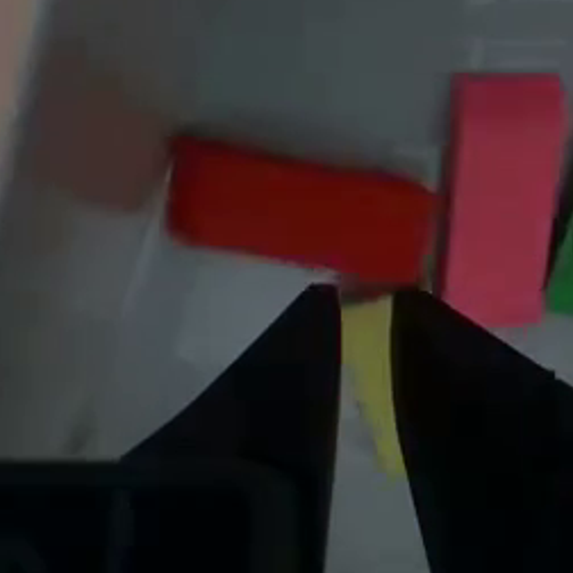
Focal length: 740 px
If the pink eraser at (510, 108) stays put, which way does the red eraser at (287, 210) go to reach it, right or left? right
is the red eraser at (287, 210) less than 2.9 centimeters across yes
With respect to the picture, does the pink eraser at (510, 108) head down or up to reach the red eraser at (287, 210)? down
